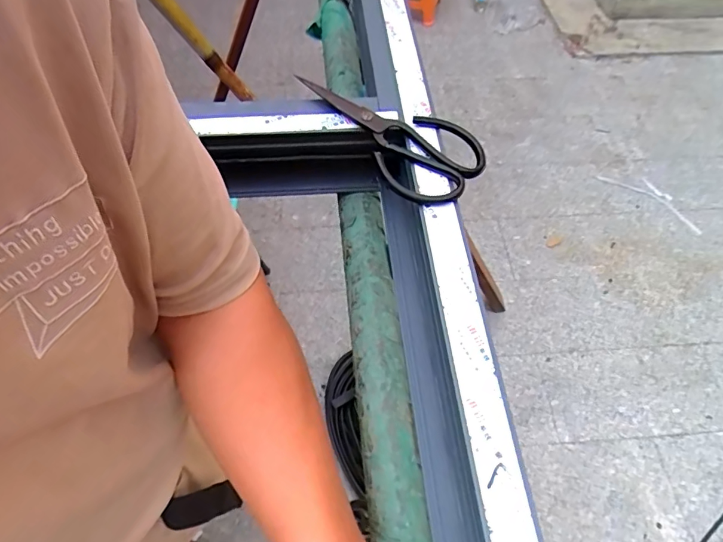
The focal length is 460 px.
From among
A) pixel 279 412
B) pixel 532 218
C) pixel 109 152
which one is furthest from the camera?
pixel 532 218

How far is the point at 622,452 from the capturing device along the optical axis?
143.4 cm

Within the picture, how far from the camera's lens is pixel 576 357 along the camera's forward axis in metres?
1.571

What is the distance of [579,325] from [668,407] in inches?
14.62

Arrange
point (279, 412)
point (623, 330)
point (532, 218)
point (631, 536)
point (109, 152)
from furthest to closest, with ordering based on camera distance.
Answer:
point (532, 218)
point (623, 330)
point (631, 536)
point (279, 412)
point (109, 152)

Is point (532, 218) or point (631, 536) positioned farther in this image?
point (532, 218)

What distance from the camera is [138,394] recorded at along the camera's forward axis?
12.38 inches

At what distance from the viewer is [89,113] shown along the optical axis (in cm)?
21.0

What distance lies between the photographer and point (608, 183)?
2.017 meters

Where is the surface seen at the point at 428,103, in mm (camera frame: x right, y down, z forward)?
(74, -187, 514)

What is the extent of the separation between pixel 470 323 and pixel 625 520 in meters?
1.360

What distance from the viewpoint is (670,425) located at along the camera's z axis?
1.490 m

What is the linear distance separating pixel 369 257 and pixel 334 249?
1334mm

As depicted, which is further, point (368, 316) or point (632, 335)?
point (632, 335)

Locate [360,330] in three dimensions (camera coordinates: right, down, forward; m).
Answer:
(-0.001, 0.060, 0.461)

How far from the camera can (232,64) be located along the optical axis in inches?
72.94

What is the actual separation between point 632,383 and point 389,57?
4.801 feet

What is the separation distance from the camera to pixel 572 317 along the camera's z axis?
64.67 inches

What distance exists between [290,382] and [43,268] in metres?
0.180

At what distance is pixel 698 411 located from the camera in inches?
59.78

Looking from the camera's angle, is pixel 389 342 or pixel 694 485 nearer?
pixel 389 342

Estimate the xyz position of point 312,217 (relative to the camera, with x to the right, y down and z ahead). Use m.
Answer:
(-0.200, -0.217, 1.868)

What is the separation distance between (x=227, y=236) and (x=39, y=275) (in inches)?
5.19
